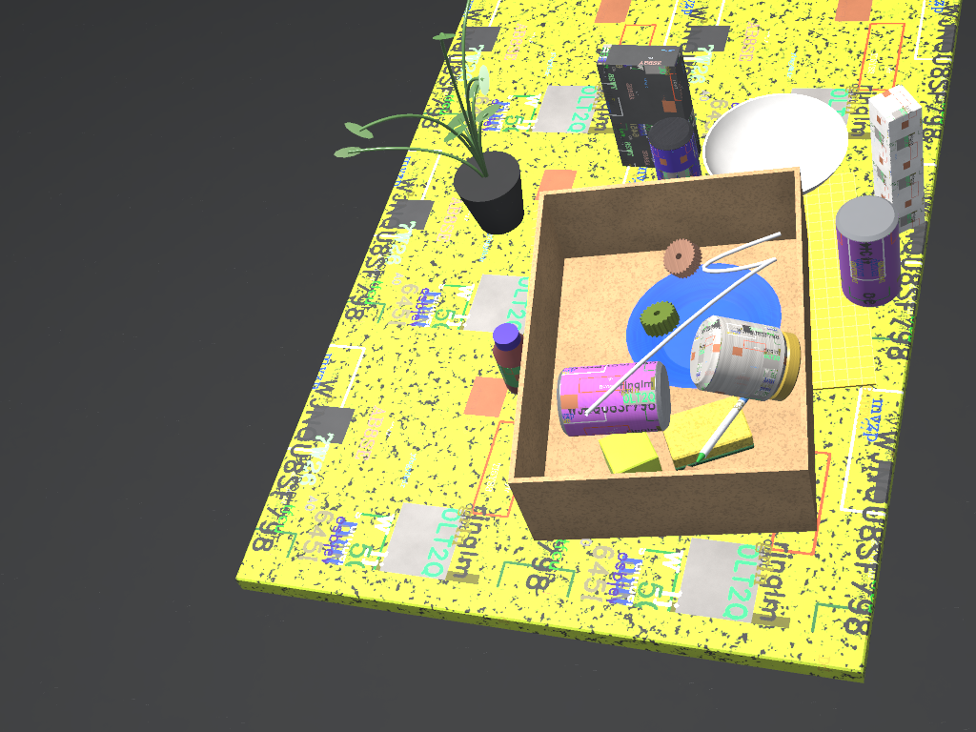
How far is the can @ (869, 251) from me, looking through this camera? Use feet. Round it. Number only.
=> 5
If I drew a straight line from the can @ (869, 251) to the spot at (187, 379), how long would it be? Use feet. Round it. Number only.
=> 6
Find the distance between the pen @ (721, 429) and the camera. Use feet. Round it. Number only.
=> 5
How far off is the gear @ (682, 258) from whoever took this picture? Use feet. Round it. Number only.
=> 6
I want to know how far the spot at (559, 50) is from the camera. Use feet. Round it. Number only.
=> 7
